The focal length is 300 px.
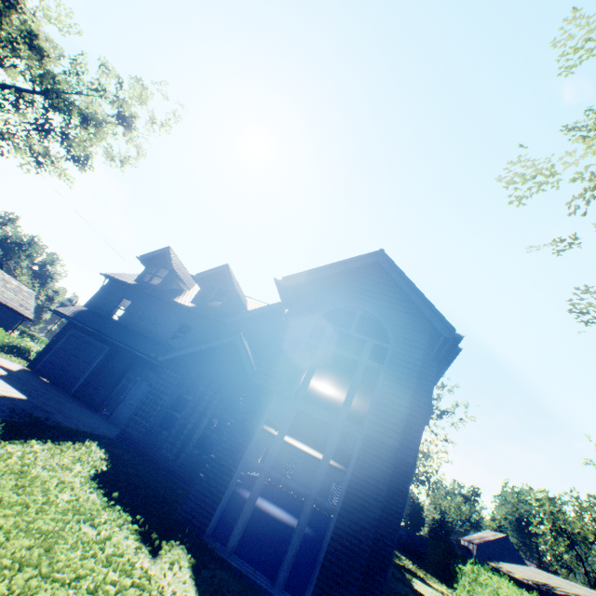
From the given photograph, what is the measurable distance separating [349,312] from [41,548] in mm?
8113

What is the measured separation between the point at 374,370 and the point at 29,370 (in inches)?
746

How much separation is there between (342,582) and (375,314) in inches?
244

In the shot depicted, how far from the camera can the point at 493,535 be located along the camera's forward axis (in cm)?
6700

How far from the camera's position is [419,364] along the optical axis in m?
8.02

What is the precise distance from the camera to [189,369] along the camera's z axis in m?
13.0

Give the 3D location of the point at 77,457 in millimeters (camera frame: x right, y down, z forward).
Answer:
(-5872, 4258, 7945)

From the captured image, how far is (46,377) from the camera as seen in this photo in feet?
55.3

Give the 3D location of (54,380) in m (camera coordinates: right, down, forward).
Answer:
(-13.62, 4.61, 16.67)

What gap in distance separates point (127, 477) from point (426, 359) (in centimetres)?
894

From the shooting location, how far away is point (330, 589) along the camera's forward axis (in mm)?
5855

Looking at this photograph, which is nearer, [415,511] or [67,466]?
[67,466]

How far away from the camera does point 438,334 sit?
8.47 meters

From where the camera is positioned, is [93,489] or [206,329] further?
[206,329]

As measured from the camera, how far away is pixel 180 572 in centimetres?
542

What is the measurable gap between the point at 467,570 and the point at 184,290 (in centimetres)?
2914

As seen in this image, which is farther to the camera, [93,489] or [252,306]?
[252,306]

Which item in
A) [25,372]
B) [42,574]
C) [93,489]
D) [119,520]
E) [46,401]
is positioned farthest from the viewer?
[25,372]

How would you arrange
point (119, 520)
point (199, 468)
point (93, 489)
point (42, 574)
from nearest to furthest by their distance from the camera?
point (42, 574)
point (119, 520)
point (93, 489)
point (199, 468)

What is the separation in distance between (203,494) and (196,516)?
16.5 inches

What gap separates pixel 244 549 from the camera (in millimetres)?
7355

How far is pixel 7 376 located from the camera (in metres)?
12.2

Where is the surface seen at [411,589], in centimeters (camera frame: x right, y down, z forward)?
(532, 1372, 1400)
